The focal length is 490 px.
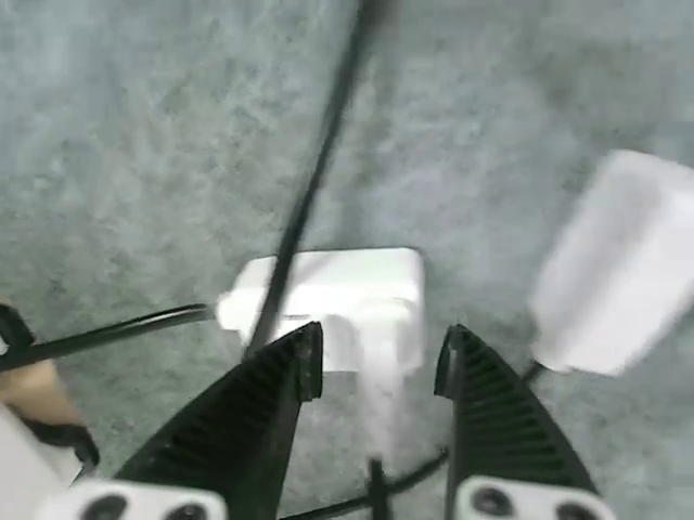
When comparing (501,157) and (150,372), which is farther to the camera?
(150,372)

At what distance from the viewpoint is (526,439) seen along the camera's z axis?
85 mm

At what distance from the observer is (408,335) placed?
116 millimetres

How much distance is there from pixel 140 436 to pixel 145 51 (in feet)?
0.428

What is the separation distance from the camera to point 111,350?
157 millimetres

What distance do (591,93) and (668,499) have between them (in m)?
0.156

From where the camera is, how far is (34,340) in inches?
6.17

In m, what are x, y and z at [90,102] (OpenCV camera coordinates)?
(-0.065, -0.039, 0.120)

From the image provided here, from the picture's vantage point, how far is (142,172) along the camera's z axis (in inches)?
5.06

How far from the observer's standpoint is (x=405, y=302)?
0.387 ft

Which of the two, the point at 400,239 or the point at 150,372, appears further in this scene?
the point at 150,372

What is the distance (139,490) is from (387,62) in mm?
97

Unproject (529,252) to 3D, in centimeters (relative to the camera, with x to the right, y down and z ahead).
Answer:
(4.7, -0.2, 13.4)

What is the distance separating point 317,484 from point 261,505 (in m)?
0.104

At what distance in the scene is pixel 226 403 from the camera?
0.096m

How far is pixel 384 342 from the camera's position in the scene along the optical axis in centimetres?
11.3

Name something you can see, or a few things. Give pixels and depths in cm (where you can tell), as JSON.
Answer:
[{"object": "white block", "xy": [347, 287], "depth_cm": 12.2}, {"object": "black cord", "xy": [323, 164]}]

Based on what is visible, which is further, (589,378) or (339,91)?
(589,378)
